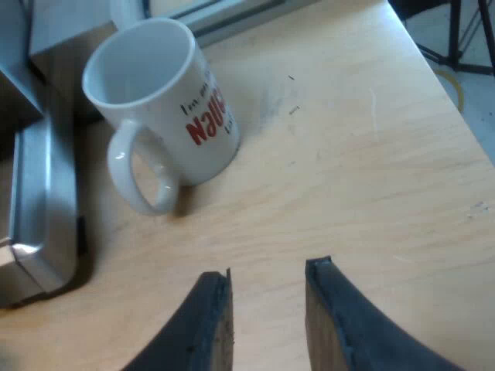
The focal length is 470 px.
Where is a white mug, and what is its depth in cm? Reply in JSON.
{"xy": [148, 80], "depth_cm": 36.4}
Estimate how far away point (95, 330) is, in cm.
32.7
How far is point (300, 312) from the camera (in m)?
0.291
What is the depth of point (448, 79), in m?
1.304
